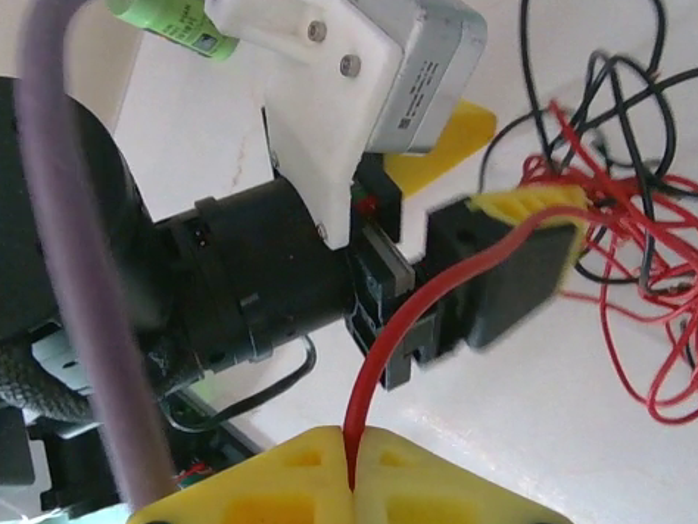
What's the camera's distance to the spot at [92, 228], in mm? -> Approximately 104 millimetres.
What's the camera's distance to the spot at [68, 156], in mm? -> Approximately 107 millimetres.
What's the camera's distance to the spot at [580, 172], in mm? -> Approximately 341 millimetres.
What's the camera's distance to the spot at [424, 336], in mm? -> Approximately 193 millimetres.
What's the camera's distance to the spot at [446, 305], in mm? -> Approximately 191 millimetres.
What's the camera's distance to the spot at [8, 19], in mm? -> Approximately 562 millimetres.
